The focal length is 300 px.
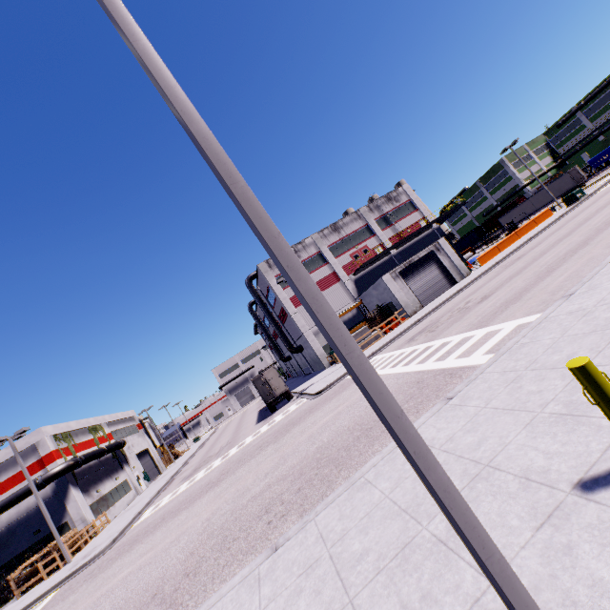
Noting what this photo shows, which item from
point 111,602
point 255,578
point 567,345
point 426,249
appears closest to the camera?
point 255,578

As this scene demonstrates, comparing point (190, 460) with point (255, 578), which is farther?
point (190, 460)

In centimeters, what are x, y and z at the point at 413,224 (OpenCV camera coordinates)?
(1367, -1017, 3853)

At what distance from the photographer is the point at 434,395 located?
9.02 metres

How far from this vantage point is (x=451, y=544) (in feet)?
12.0

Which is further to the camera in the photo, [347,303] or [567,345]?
[347,303]

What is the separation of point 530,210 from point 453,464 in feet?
227

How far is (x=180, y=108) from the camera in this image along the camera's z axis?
3.10 metres

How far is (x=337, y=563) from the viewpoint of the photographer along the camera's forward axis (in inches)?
180

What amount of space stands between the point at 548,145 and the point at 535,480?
3987 inches

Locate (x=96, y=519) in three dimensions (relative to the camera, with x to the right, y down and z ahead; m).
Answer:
(-18.07, 18.65, 26.47)

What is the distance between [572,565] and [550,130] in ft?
336

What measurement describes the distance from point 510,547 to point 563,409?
96.6 inches

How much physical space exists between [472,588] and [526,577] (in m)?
0.54

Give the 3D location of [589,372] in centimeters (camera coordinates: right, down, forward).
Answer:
(290, 69, 311)

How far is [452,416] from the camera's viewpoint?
6523 mm

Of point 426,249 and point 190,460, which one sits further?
point 190,460

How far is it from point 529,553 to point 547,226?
35.8 meters

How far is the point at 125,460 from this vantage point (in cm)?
3888

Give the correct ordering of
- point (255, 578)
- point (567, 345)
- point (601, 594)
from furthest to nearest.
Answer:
point (567, 345) > point (255, 578) > point (601, 594)

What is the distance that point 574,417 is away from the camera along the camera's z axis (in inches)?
170

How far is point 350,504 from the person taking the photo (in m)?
5.85

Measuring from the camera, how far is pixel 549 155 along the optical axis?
74.6 m
